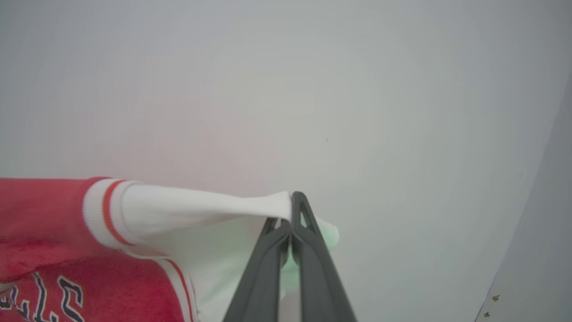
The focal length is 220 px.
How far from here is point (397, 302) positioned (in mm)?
286
